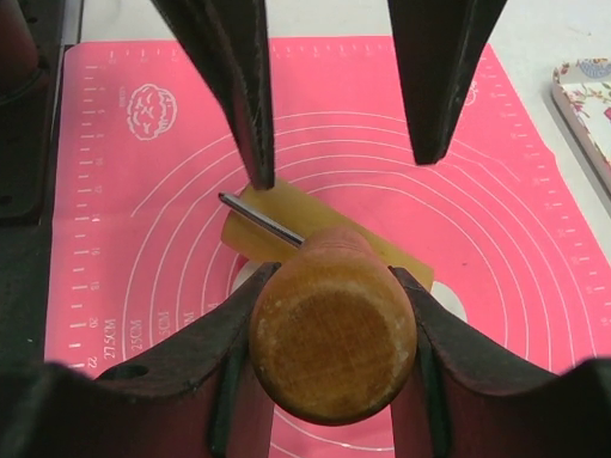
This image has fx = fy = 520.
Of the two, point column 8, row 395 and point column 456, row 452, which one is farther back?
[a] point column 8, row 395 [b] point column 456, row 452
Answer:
[b]
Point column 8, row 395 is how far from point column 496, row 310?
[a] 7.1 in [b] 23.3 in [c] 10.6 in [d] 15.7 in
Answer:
[c]
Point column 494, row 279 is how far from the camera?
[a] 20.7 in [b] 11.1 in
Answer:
[b]
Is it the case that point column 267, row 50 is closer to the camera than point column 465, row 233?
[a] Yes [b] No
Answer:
[a]
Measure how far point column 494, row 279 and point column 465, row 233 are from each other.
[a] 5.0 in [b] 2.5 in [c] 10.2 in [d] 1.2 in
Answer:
[d]
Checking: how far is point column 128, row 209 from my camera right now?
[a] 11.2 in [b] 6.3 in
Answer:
[a]
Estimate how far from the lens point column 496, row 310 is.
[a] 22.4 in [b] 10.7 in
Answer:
[b]
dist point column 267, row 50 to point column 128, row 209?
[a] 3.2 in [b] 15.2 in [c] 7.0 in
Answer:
[c]
